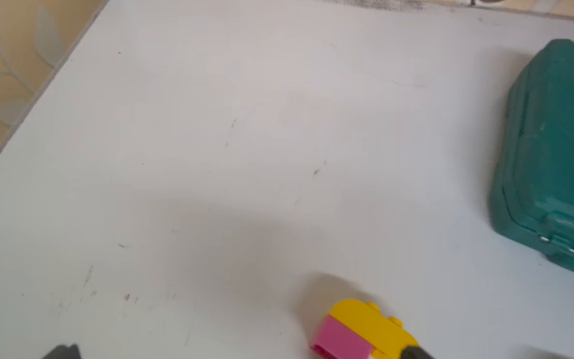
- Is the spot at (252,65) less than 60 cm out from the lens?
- yes
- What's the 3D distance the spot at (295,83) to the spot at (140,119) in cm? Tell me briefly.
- It comes to 17 cm.
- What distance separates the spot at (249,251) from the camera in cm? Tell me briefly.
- That's 27 cm.
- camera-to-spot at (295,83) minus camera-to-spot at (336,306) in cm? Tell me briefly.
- The spot at (295,83) sits 14 cm further back.
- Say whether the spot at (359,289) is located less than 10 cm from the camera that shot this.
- no
